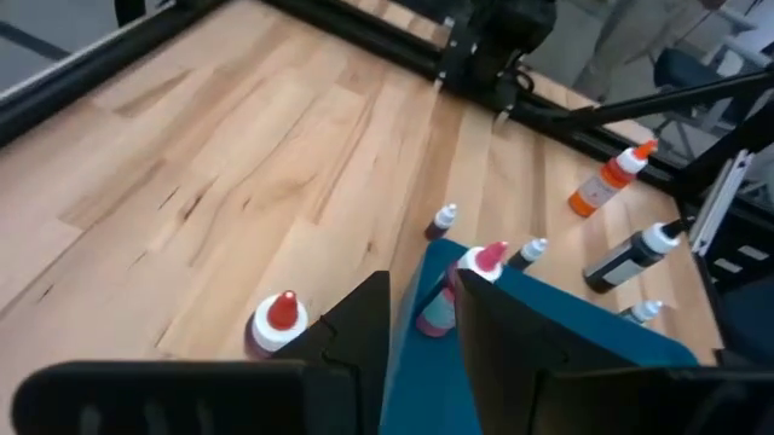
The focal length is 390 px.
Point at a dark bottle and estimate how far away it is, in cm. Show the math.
Location: (646, 247)
Endpoints: (588, 283), (682, 225)
Size in pixels = √((682 - 588)² + (283 - 225)²) = 110 px
Real size ≈ 10.9 cm
Depth = focal length × real size / size in pixels = 390 × 10.9 / 110 = 38.6 cm
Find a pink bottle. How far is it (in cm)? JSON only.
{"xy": [437, 320], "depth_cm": 30.9}
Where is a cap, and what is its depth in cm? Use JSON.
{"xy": [283, 309], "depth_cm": 19.5}
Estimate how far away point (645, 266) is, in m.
0.392
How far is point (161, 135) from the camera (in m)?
0.366
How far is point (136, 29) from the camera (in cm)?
42.2
